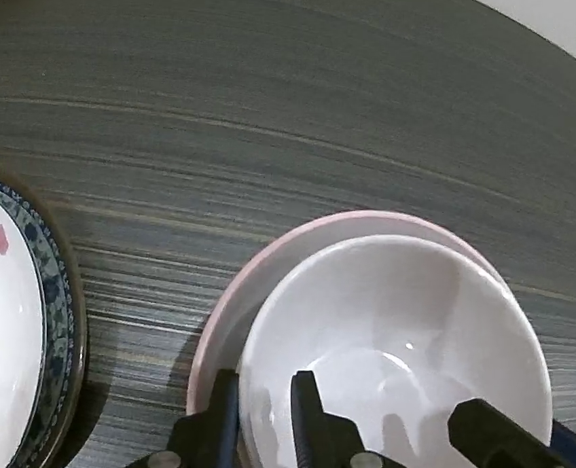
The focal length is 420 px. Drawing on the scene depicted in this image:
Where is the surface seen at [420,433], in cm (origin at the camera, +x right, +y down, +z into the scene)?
(5.6, 8.0, 15.2)

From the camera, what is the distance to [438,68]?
0.34 m

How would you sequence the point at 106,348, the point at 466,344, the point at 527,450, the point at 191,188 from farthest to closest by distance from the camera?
the point at 191,188, the point at 106,348, the point at 466,344, the point at 527,450

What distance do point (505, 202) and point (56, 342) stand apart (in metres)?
0.31

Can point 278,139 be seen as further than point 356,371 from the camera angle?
Yes

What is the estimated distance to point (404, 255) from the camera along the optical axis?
0.15 metres

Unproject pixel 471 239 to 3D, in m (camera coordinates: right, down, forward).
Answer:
(0.126, 0.002, 0.271)

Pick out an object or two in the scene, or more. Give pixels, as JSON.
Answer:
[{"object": "pink bowl", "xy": [230, 318]}]

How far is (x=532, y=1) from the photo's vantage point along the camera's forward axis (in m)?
0.41

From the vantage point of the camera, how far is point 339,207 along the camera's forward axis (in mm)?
253

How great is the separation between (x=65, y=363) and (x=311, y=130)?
201mm

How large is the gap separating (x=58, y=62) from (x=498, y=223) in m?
0.34

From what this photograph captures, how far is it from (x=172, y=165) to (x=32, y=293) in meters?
0.11

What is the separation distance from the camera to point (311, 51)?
302 mm

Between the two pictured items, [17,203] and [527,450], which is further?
[17,203]

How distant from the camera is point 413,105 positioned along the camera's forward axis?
306 millimetres

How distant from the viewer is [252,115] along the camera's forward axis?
0.865 ft

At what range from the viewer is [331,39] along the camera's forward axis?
0.31m
